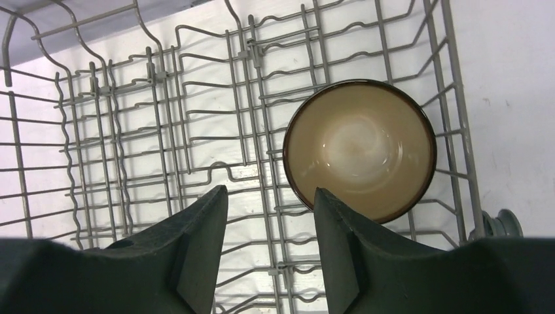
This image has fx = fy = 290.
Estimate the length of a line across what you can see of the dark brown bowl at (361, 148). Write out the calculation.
Physical span ≈ 11.0 cm
Edge pixels: (286, 133), (435, 163)
Span in the image = sqrt((435 - 286)^2 + (163 - 133)^2) = 152 px
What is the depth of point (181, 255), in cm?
7.4
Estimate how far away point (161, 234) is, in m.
0.083
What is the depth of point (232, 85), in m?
0.313
